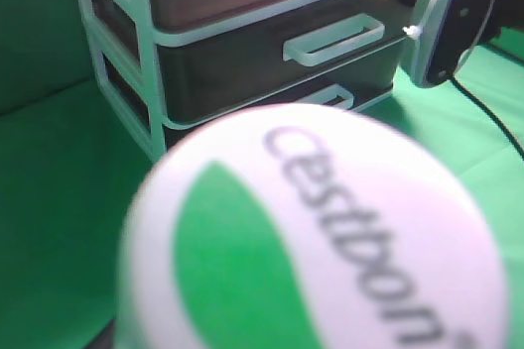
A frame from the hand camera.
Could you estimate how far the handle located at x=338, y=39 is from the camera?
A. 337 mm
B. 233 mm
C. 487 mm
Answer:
C
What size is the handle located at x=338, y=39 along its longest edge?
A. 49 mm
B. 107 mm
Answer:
B
